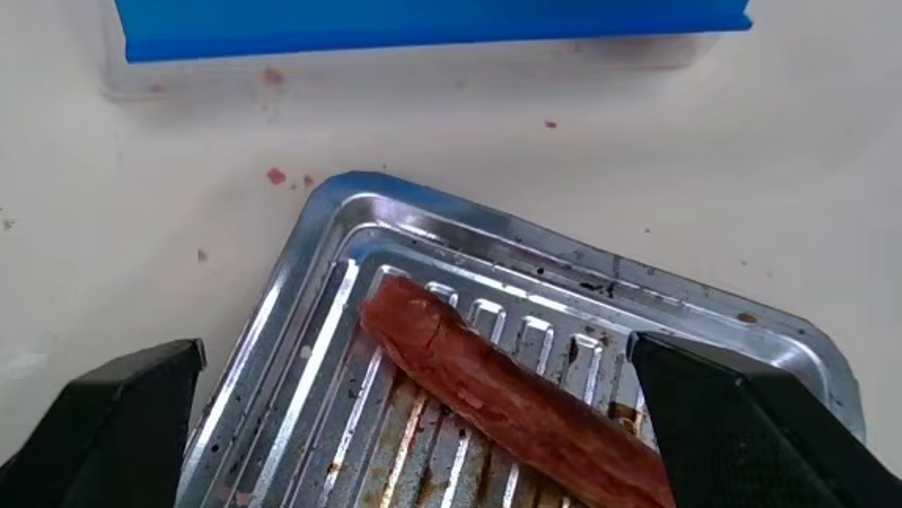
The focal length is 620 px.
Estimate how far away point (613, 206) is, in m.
0.19
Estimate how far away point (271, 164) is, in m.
0.18
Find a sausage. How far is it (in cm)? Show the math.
Pixel: (550, 430)
Edges: (519, 461), (567, 393)
Span in pixels = sqrt((567 - 519)**2 + (461 - 393)**2) = 83 px
Real span ~ 1.9 cm
Distance from the camera = focal length * real span / span in pixels = 620 * 1.9 / 83 = 14.2 cm
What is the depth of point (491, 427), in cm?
13.9
